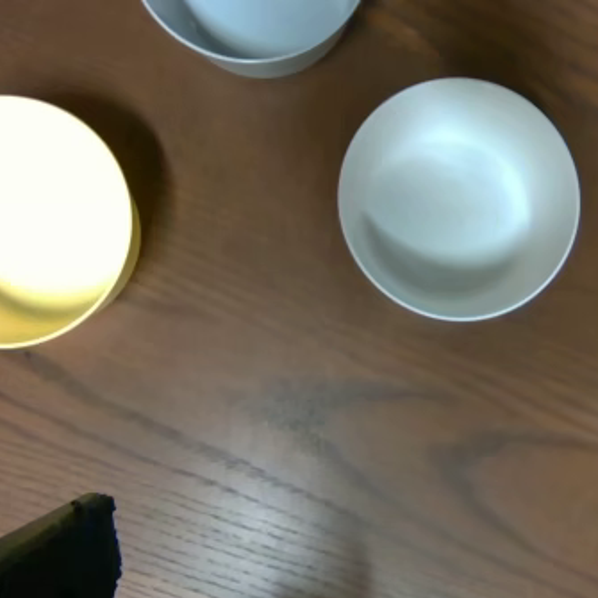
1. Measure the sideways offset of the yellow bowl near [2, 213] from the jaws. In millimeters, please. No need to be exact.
207 mm to the left
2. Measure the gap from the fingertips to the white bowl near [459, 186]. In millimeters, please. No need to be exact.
260 mm
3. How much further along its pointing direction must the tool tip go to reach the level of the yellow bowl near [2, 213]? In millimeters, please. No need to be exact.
234 mm
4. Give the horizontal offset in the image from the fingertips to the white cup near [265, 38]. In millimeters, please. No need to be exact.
68 mm to the left
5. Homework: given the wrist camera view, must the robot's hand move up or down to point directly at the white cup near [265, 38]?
Up
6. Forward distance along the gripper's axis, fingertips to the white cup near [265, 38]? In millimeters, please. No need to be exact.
292 mm
